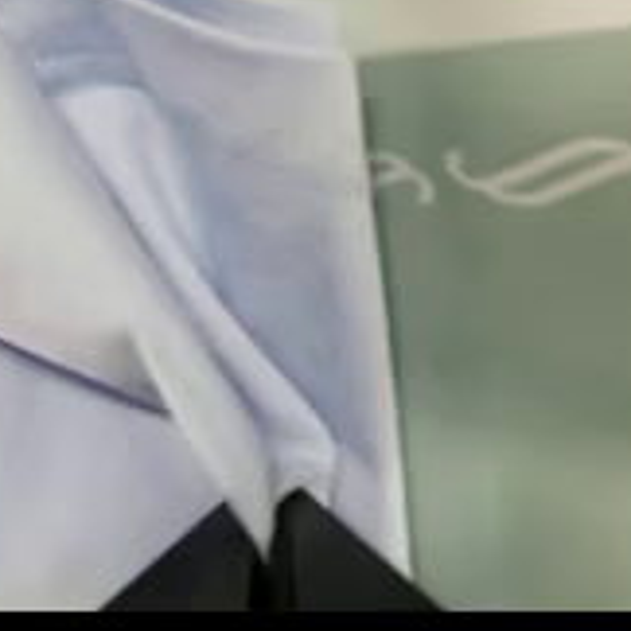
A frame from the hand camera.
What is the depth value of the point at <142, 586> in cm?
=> 13.6cm
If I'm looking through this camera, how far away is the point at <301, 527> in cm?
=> 16.3cm
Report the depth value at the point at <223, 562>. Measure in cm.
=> 14.6cm
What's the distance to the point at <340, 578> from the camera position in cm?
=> 14.1cm
